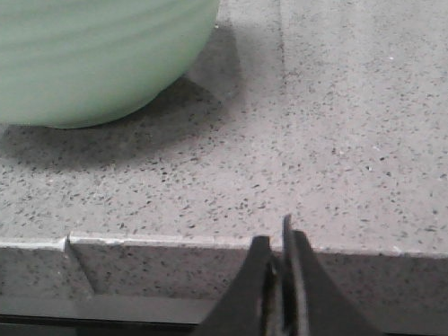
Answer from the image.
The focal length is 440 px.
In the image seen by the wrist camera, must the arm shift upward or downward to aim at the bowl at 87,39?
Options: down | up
up

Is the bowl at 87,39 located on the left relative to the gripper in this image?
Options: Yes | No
Yes

